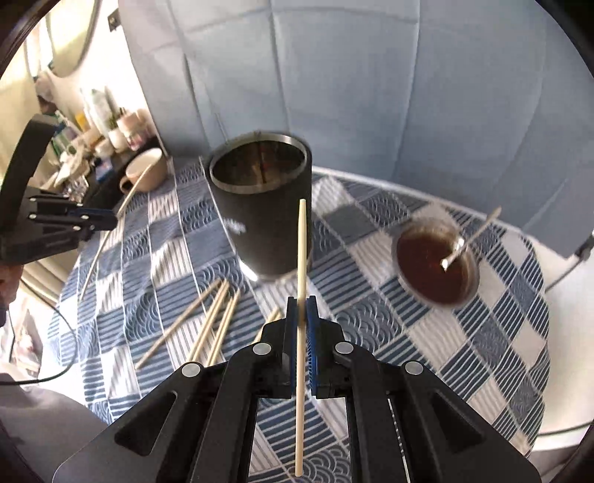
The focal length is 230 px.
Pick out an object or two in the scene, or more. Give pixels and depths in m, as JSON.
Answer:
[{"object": "black tumbler", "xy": [260, 208], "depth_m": 0.205}]

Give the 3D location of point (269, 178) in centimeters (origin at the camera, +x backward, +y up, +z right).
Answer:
(-27.4, 8.4, -3.2)

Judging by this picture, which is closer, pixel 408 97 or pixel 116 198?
pixel 408 97

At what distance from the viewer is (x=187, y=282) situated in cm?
32.1

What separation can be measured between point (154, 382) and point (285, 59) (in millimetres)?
514

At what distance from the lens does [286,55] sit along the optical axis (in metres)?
0.261

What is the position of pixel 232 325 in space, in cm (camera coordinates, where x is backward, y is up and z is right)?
(-28.2, -10.5, -8.3)

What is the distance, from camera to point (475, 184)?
316 mm

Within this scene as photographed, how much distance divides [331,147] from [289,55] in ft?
0.615

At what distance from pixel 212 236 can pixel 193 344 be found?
0.600 ft

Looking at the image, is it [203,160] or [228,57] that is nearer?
[228,57]

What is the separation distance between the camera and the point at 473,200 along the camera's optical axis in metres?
0.343

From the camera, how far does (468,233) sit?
0.341m

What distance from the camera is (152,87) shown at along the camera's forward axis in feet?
1.189

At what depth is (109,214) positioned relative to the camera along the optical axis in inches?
7.59

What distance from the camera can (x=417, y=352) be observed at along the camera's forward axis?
0.244 meters

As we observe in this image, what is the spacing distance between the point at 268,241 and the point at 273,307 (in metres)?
0.100

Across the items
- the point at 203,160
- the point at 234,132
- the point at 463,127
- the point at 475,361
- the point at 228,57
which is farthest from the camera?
the point at 203,160
